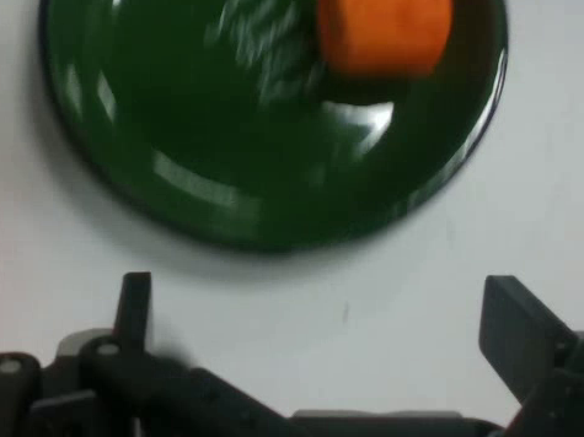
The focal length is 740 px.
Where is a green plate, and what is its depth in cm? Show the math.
Position in the image: (167, 90)
Opposite edges: (43, 60), (507, 60)
Span in the image = 507 - 43 = 464 px
Actual span: about 23.0 cm
Distance from the camera = focal length * actual span / span in the image = 740 * 23.0 / 464 = 36.7 cm
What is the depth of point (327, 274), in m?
0.361
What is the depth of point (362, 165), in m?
0.367
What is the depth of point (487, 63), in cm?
37.4
